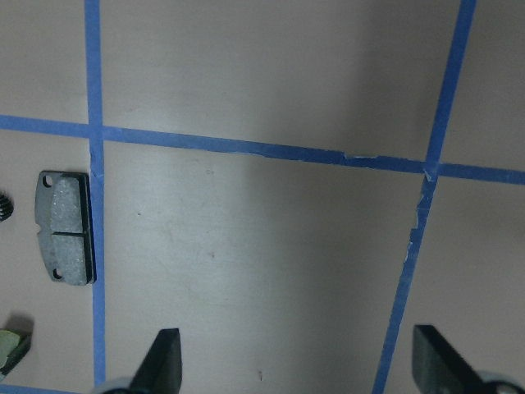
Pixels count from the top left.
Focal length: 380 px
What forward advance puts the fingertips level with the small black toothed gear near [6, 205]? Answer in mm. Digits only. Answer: 126
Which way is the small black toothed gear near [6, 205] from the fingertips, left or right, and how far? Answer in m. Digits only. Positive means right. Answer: -0.206
